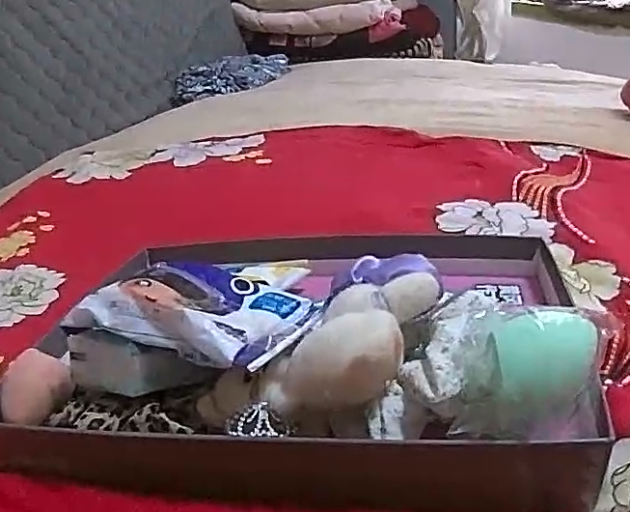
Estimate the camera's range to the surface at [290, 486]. Around 22.3cm.
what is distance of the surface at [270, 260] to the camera It's 44.5cm away.
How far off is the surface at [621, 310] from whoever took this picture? The depth is 35.2cm.
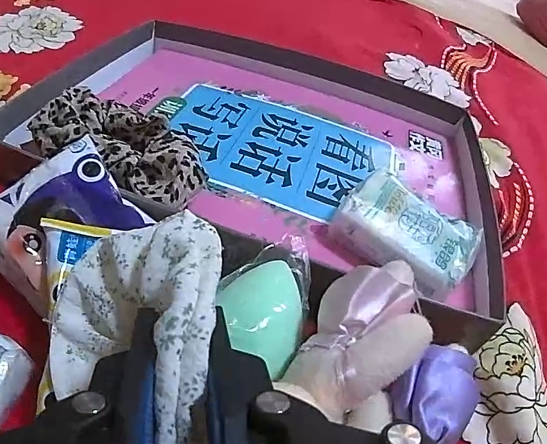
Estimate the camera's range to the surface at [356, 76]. Around 34.9cm.
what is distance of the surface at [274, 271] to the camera It's 16.3cm away.
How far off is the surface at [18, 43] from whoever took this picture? The depth is 32.3cm.
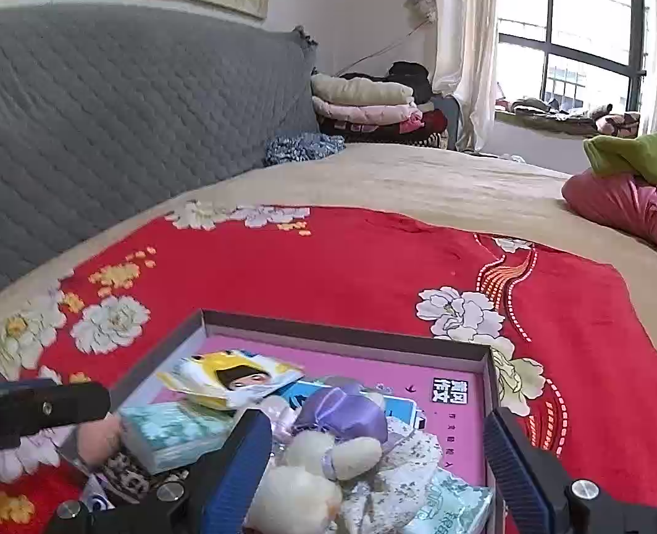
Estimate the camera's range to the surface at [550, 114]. Around 229.9cm.
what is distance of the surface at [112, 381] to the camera It's 31.6cm away.
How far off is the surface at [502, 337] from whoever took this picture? The depth is 36.6cm.
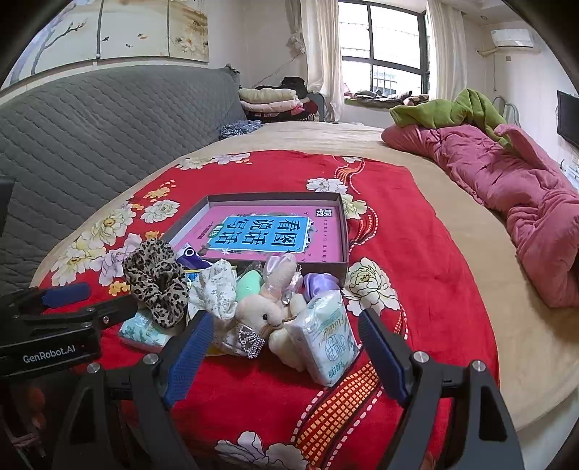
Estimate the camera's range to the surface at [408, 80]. Around 231.7cm.
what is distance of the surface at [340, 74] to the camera It's 192.1cm away.
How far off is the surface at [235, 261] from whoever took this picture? The depth is 27.9cm.
